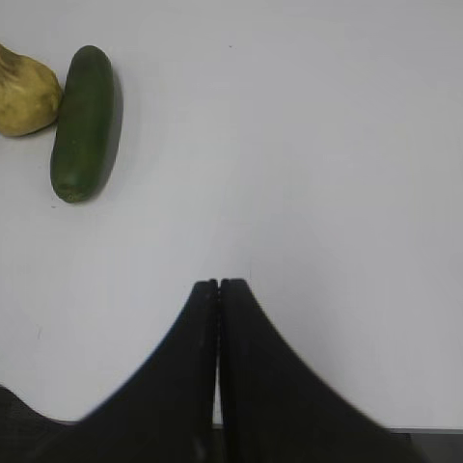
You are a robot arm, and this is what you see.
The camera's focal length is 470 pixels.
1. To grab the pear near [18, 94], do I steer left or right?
Left for the pear near [18, 94].
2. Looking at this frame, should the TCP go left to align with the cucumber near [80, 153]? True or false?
True
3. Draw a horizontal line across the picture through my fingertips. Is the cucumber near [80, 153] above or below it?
In the picture, the cucumber near [80, 153] is above the fingertips.
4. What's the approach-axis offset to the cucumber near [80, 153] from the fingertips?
27.4 centimetres along the approach axis.
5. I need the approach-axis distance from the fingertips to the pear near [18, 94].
It's 31.4 centimetres.
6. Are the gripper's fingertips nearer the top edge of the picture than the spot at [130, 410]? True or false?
True.
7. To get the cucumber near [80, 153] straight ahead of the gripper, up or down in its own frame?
The gripper should go down.
